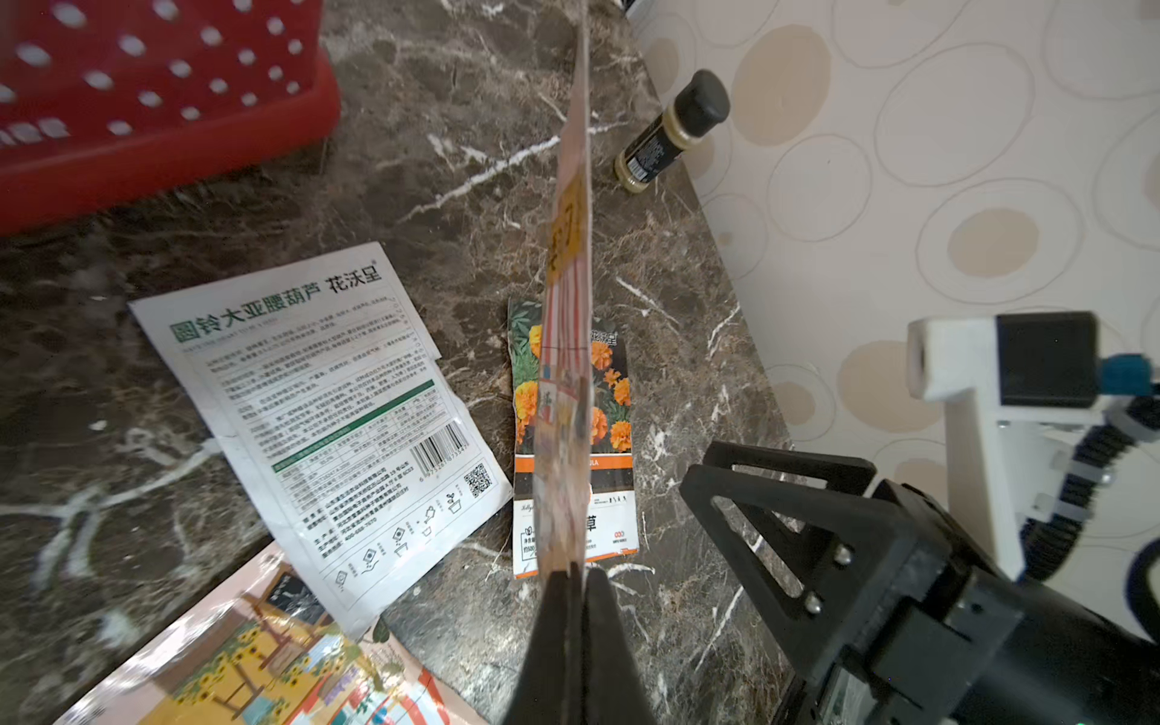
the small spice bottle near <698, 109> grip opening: 36 millimetres
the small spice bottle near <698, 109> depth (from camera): 317 millimetres
